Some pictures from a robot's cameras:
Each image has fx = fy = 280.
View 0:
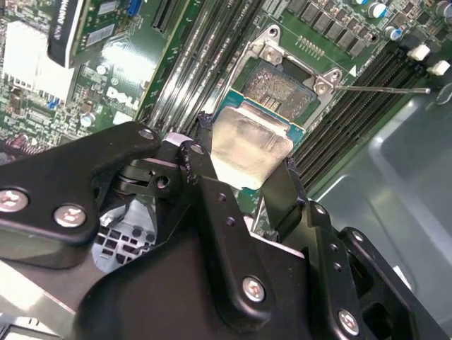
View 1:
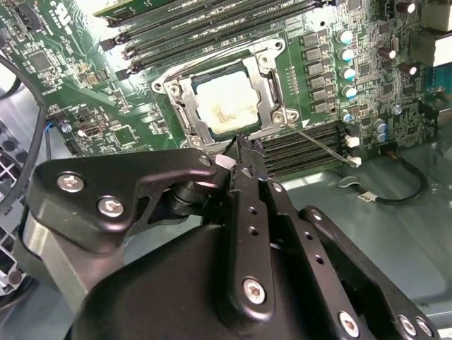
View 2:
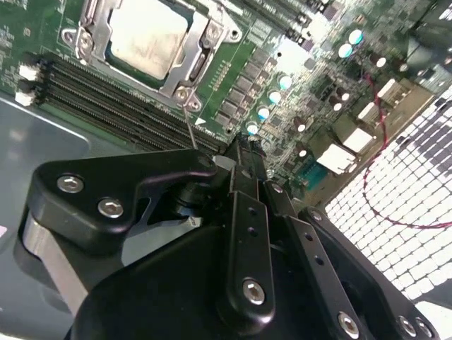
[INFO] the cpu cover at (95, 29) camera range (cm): 17.4
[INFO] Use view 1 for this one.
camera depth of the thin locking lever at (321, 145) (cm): 24.0
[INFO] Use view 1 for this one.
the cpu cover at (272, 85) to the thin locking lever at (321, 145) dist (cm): 7.1
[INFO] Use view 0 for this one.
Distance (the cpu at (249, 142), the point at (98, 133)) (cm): 7.5
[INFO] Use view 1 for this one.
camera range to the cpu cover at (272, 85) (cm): 20.8
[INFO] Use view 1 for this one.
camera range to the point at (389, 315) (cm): 7.7
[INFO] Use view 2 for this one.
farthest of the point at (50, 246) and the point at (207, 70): point at (207, 70)
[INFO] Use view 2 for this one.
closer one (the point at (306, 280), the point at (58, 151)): point at (306, 280)
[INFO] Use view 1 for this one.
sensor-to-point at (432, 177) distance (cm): 20.8
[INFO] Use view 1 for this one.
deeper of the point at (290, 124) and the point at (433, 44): point at (290, 124)
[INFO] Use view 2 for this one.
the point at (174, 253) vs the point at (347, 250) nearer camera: point at (174, 253)
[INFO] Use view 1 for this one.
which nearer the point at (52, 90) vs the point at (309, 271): point at (309, 271)
